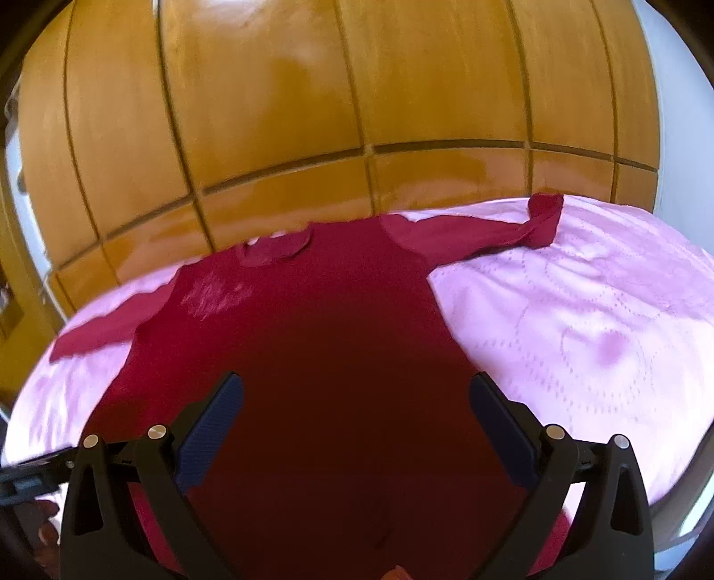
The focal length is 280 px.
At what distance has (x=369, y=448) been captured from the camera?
151 mm

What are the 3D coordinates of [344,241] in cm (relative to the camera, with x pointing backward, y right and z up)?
(-39.4, -2.0, 8.0)

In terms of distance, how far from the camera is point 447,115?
17.42 inches

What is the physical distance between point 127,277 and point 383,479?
2.667 ft

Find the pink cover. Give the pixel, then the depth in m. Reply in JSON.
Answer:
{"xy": [580, 334], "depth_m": 0.194}

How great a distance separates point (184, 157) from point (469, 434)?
64.7 cm

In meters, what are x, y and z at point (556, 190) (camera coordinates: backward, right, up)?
(-0.538, 0.517, 0.276)

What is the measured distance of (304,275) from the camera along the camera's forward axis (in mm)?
347

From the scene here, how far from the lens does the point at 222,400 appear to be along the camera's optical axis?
0.087 metres

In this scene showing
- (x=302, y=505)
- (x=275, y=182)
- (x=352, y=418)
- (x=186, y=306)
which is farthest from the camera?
(x=275, y=182)

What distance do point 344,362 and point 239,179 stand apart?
0.461 meters

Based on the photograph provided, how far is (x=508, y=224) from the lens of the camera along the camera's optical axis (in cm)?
35.4

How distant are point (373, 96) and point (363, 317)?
0.429 m

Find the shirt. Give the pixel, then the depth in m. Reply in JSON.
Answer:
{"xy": [321, 312], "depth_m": 0.280}

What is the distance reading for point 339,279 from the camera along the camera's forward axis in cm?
32.2

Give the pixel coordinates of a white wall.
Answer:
[670,112]

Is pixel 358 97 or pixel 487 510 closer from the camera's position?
pixel 487 510

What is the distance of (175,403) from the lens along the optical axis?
201mm

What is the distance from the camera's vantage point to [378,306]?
0.269m

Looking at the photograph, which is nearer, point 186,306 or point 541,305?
point 541,305
